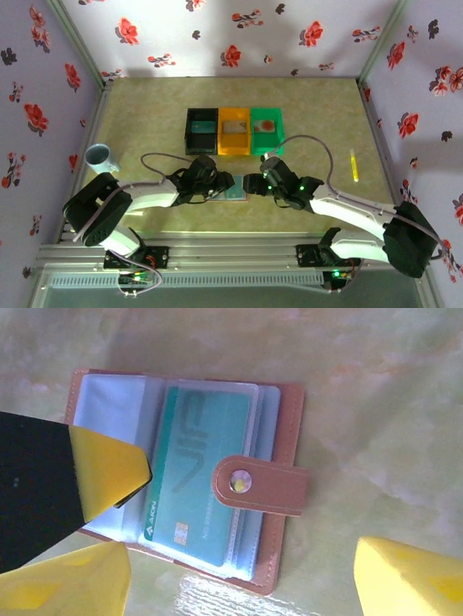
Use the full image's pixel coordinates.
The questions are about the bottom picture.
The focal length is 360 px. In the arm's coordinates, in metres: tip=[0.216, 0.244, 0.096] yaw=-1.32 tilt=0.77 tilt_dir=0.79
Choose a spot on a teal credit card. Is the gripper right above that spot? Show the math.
Teal credit card: pixel (207, 446)
Where the gripper would land: (322, 527)
Error right in the image ≈ -0.055 m
Error up in the image ≈ 0.041 m
Image right, in the arm's axes = (cos(yaw), sin(yaw)) = (cos(-1.32), sin(-1.32)) = (0.248, -0.969)
Image up, in the arm's axes = (-sin(yaw), cos(yaw)) = (0.969, 0.248)
Move = error right * image right + error up * image up = -0.055 * (0.248, -0.969) + 0.041 * (0.969, 0.248) = (0.026, 0.063) m
Target = tip + move = (0.216, 0.244) + (0.026, 0.063) = (0.242, 0.307) m
Distance to move = sqrt(0.026^2 + 0.063^2) = 0.068 m
Lined up (within 0.02 m)? 0.068 >= 0.02, so no
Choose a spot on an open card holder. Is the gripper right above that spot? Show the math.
Open card holder: pixel (288, 418)
Where the gripper would land: (322, 527)
Error right in the image ≈ -0.012 m
Error up in the image ≈ 0.053 m
Image right, in the arm's axes = (cos(yaw), sin(yaw)) = (cos(-1.32), sin(-1.32)) = (0.248, -0.969)
Image up, in the arm's axes = (-sin(yaw), cos(yaw)) = (0.969, 0.248)
Move = error right * image right + error up * image up = -0.012 * (0.248, -0.969) + 0.053 * (0.969, 0.248) = (0.048, 0.025) m
Target = tip + move = (0.216, 0.244) + (0.048, 0.025) = (0.264, 0.269) m
Distance to move = sqrt(0.048^2 + 0.025^2) = 0.054 m
Lined up (within 0.02 m)? 0.054 >= 0.02, so no
